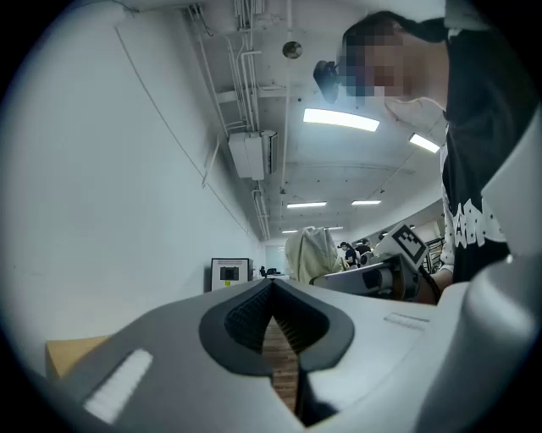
The distance between the lens and the point at <306, 187> is fourteen feet.
Between the point at <271, 258> and the point at <300, 107>, the one more in the foreground is the point at <300, 107>.
Measured from the camera, the point at <346, 141> is eight feet away.
Seen from the camera, of the point at <356, 119> and the point at <330, 169> the further one is the point at <330, 169>.
